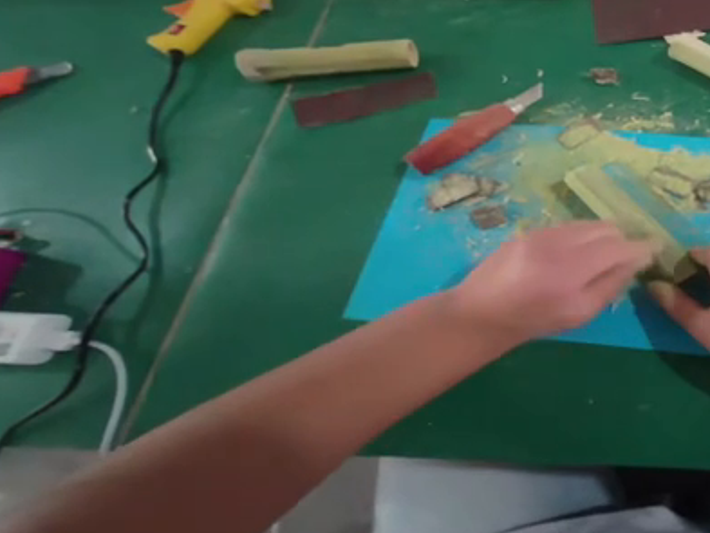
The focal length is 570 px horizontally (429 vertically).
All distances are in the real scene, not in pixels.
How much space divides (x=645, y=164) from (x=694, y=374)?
0.645ft

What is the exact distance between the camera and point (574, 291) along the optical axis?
0.316 meters

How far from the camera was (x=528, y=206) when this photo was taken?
0.420m

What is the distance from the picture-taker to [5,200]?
0.637 m

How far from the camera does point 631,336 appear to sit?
0.353 meters

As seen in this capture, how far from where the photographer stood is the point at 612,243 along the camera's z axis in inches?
12.42

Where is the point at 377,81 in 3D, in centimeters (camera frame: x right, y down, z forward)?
(0.8, -20.7, 52.5)

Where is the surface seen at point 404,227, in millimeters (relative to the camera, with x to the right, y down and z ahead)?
(30, -36, 462)

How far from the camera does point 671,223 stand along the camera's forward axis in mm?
361

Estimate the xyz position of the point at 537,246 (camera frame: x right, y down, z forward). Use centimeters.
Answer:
(8.8, -1.0, 31.8)

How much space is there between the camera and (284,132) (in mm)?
544

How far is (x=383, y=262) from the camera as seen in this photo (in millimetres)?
462

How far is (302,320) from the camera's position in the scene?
18.66 inches
